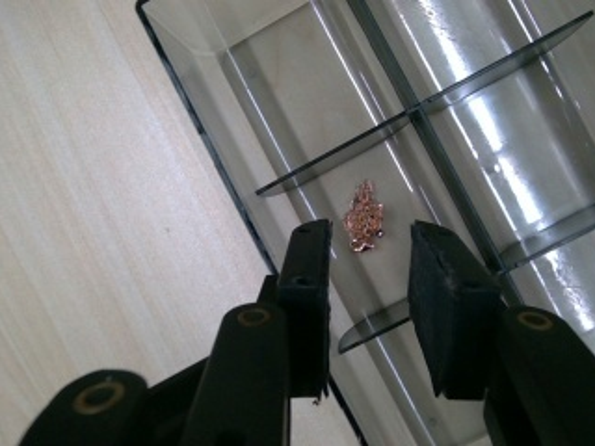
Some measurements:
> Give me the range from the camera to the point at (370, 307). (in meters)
0.155 meters
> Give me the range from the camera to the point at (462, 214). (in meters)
0.145 meters
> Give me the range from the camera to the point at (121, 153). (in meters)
0.170 meters
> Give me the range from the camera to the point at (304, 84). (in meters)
0.155 meters
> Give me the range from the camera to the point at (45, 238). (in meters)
0.178 meters
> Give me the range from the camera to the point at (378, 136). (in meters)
0.150 meters
